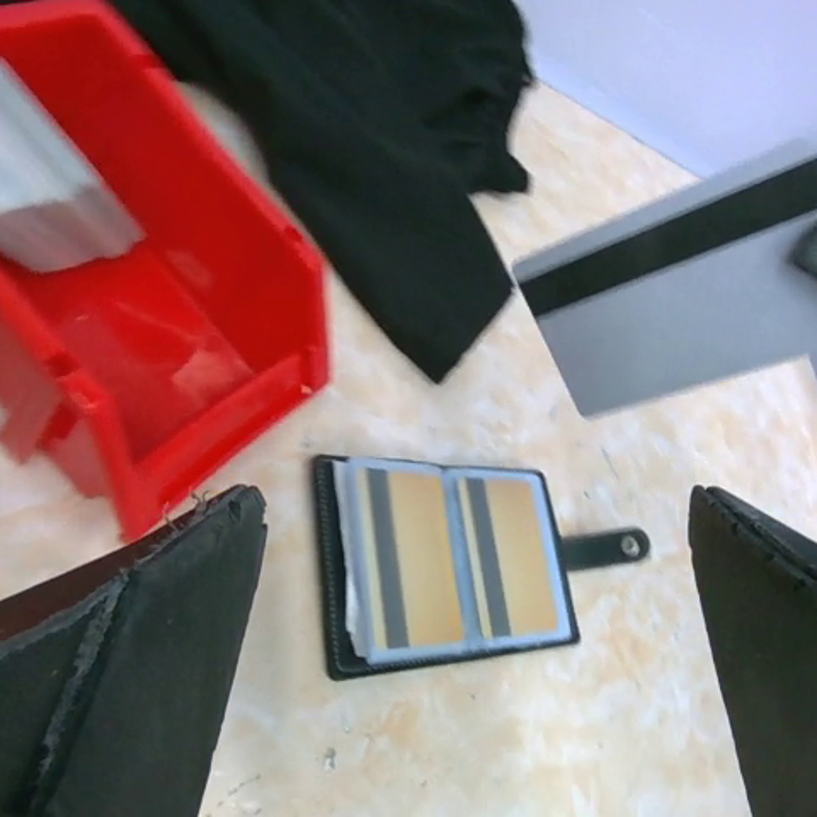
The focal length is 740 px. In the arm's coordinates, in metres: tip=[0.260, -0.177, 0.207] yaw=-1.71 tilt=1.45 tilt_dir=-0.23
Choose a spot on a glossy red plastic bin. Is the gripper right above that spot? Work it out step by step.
Glossy red plastic bin: pixel (147, 353)
Spot straight below the gripper: (163, 671)
Offset right in the image ≈ -0.039 m
Offset up in the image ≈ 0.131 m
Image right, in the arm's axes = (cos(yaw), sin(yaw)) = (cos(-1.71), sin(-1.71)) = (-0.139, -0.990)
Image up, in the arm's axes = (-sin(yaw), cos(yaw)) = (0.990, -0.139)
Move = offset right × image right + offset up × image up = -0.039 × (-0.139, -0.990) + 0.131 × (0.990, -0.139) = (0.135, 0.020) m
Goal = tip + move = (0.260, -0.177) + (0.135, 0.020) = (0.395, -0.157) m
Length of the move = √(0.135² + 0.020²) = 0.136 m
Lined up (within 0.02 m)? 0.136 ≥ 0.02, so no
